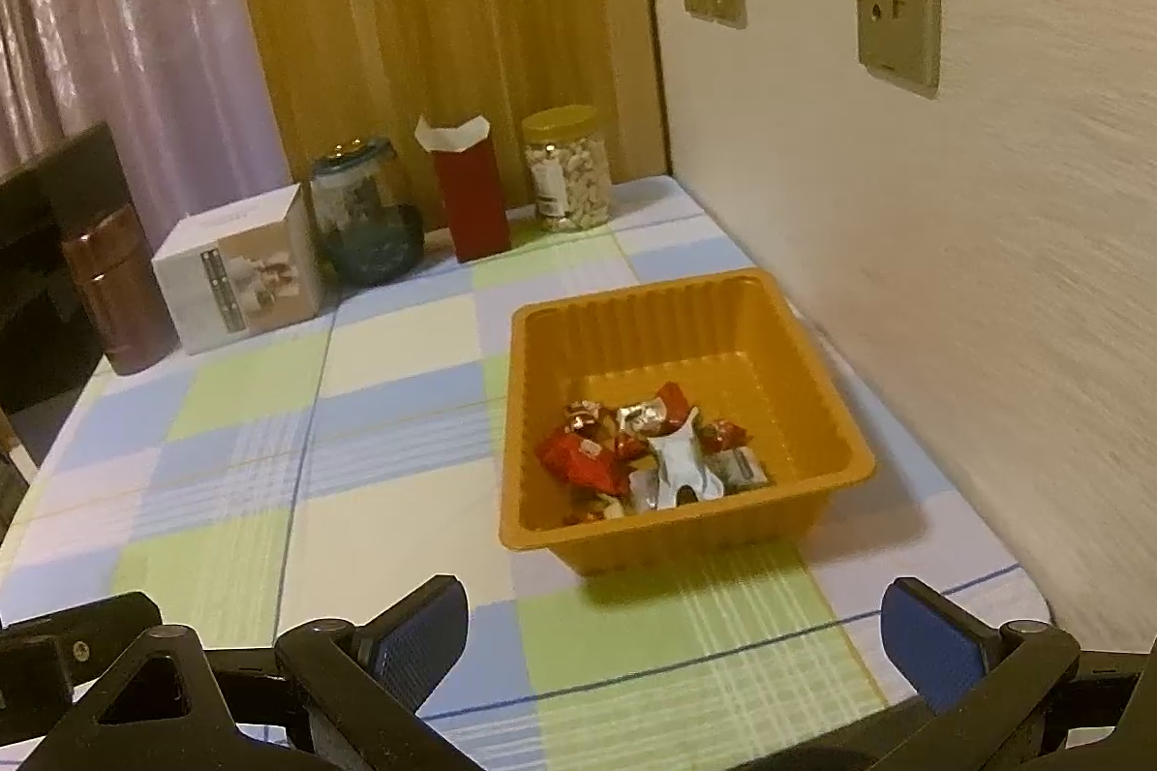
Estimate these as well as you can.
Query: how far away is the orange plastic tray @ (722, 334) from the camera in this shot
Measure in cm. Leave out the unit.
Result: 60.2
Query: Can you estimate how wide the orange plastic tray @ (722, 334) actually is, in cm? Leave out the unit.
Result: 21.0
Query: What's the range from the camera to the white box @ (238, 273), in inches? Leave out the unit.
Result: 27.9
